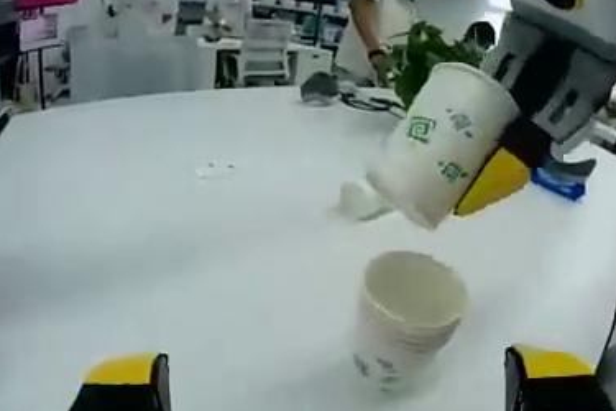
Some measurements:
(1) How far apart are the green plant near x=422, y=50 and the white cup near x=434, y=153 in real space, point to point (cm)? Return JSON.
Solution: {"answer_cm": 68.8}
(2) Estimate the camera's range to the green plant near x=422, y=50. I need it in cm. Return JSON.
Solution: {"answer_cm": 76.7}
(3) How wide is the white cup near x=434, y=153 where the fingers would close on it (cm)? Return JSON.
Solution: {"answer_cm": 5.0}
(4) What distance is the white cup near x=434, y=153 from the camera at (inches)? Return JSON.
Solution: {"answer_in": 7.0}
